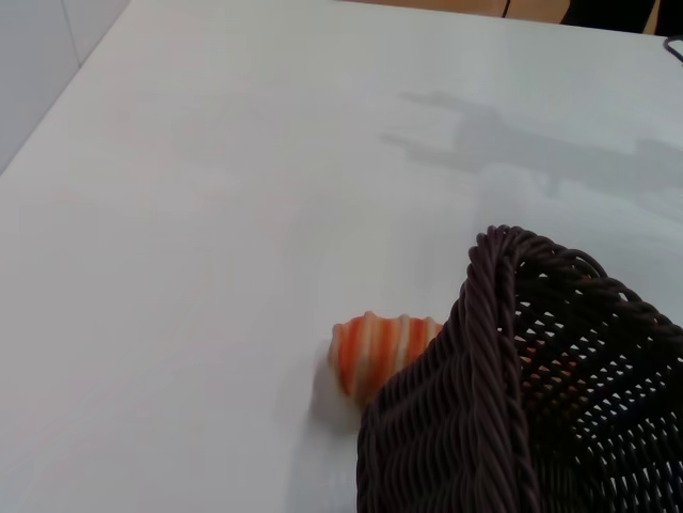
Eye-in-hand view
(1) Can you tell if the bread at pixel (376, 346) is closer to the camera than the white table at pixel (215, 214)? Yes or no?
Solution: Yes
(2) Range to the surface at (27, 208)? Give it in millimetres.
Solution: About 547 mm
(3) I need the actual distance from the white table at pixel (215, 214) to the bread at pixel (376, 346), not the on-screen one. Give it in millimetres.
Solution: About 210 mm
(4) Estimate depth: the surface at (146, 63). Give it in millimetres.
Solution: About 693 mm
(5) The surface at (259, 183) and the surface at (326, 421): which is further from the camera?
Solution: The surface at (259, 183)
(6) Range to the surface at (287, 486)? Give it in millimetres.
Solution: About 400 mm
